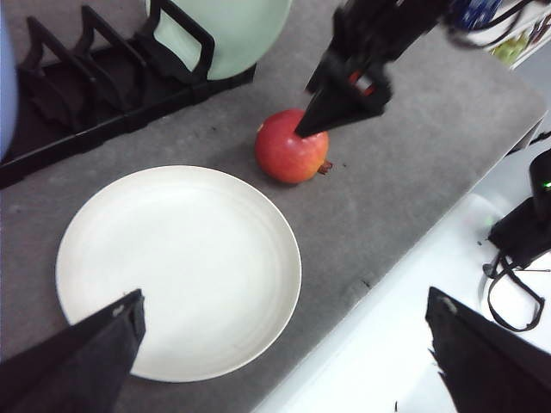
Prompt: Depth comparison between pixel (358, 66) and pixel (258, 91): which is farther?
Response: pixel (258, 91)

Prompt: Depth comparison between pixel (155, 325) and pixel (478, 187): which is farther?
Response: pixel (478, 187)

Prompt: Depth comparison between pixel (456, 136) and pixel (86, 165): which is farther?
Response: pixel (456, 136)

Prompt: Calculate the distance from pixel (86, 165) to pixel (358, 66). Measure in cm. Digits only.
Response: 27.9

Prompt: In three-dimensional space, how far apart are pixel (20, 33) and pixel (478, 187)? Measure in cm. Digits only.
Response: 62.4

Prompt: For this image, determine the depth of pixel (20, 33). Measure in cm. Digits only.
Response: 46.4

